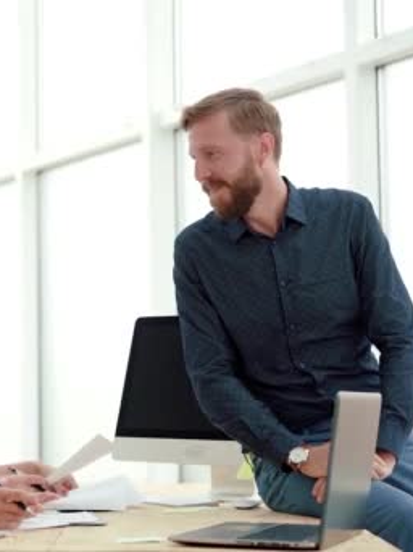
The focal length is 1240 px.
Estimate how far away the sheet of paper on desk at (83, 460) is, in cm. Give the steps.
Opposite edges: (50, 483), (109, 439)
Actual span ≈ 15.8 cm
Span in pixels = √((109 − 50)² + (483 − 439)²) = 74 px
Depth = focal length × actual span / span in pixels = 1240 × 15.8 / 74 = 264.8 cm
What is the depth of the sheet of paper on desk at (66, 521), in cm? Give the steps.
Opposite edges: (19, 524), (101, 519)
Actual span ≈ 16.8 cm
Span in pixels = √((101 − 19)² + (524 − 519)²) = 82 px
Depth = focal length × actual span / span in pixels = 1240 × 16.8 / 82 = 254.0 cm
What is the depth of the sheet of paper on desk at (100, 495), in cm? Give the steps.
Opposite edges: (47, 508), (134, 485)
Actual span ≈ 20.5 cm
Span in pixels = √((134 − 47)² + (508 − 485)²) = 90 px
Depth = focal length × actual span / span in pixels = 1240 × 20.5 / 90 = 282.4 cm
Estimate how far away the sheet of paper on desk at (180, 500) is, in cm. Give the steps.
Opposite edges: (143, 501), (218, 501)
Actual span ≈ 18.7 cm
Span in pixels = 218 − 143 = 75 px
Depth = focal length × actual span / span in pixels = 1240 × 18.7 / 75 = 309.2 cm
